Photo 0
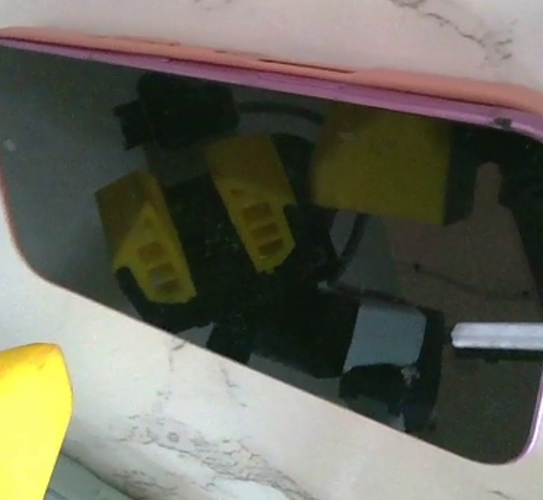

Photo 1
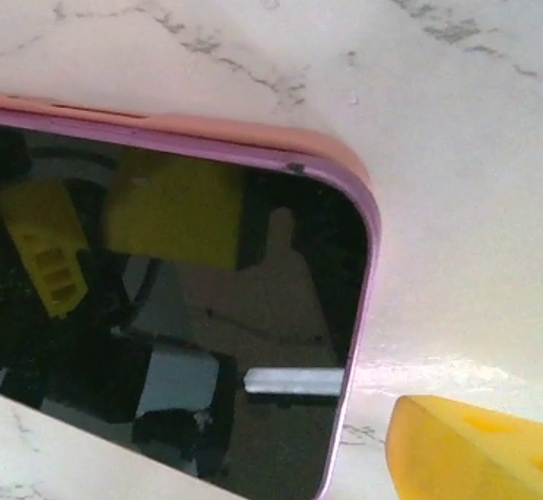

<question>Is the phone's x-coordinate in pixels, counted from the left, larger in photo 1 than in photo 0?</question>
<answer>no</answer>
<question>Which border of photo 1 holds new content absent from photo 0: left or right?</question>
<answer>right</answer>
